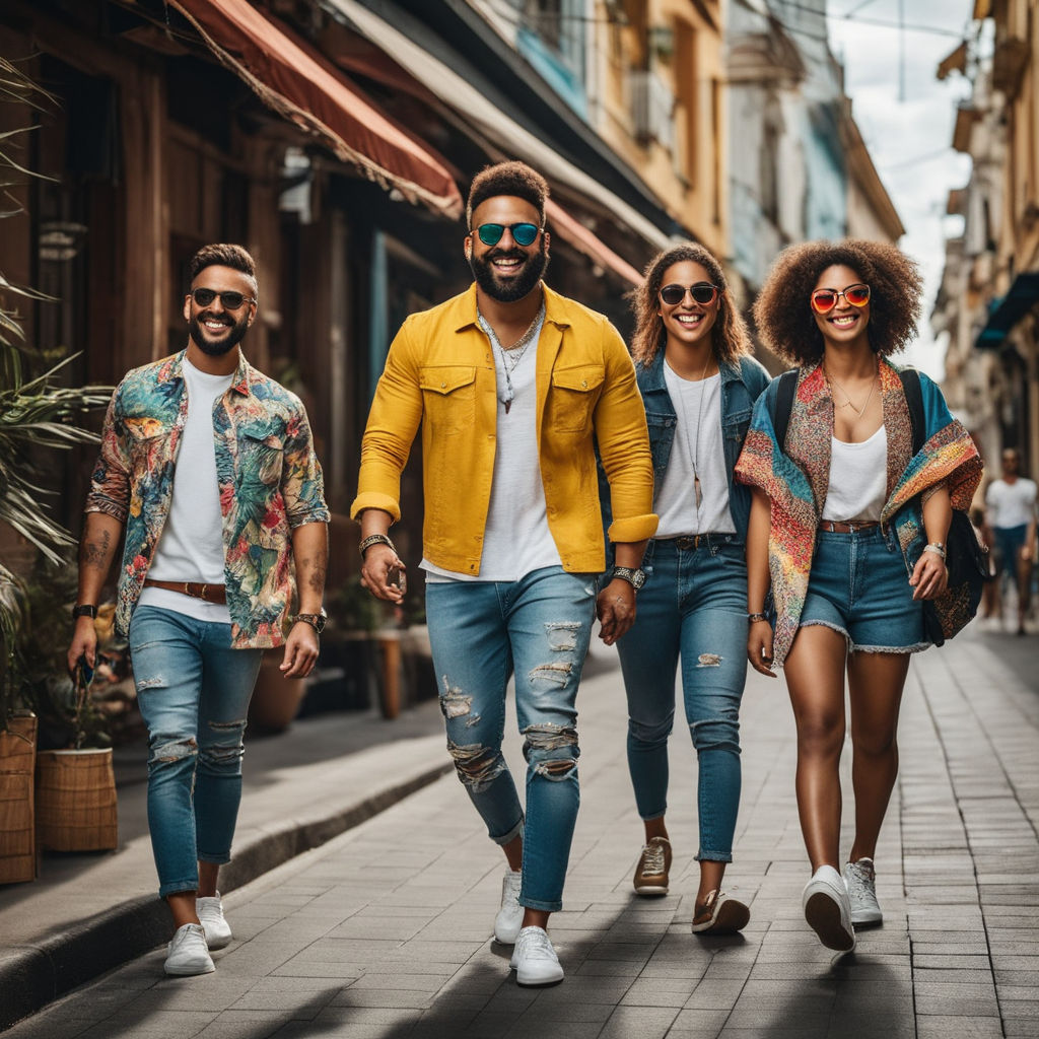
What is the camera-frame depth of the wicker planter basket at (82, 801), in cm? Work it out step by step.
Edge pixels: (77, 749), (77, 853)
True size parallel to the image plane ≈ 36.9 cm
Size in the image = 853 - 749 = 104 px
Focal length ≈ 1810 px
Depth = focal length * true size / size in the image = 1810 * 36.9 / 104 = 642.2 cm
